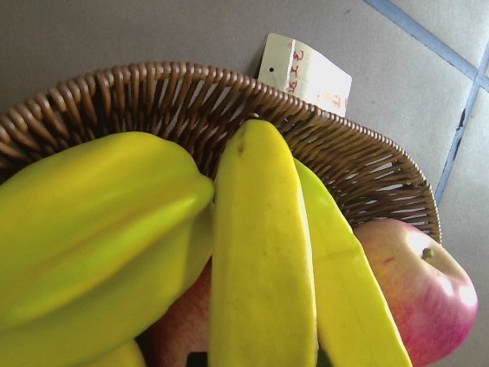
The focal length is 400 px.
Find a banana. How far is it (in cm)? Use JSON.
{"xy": [263, 304], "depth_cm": 11.0}
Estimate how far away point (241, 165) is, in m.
0.129
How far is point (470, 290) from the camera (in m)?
0.218
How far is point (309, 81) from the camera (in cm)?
23.3
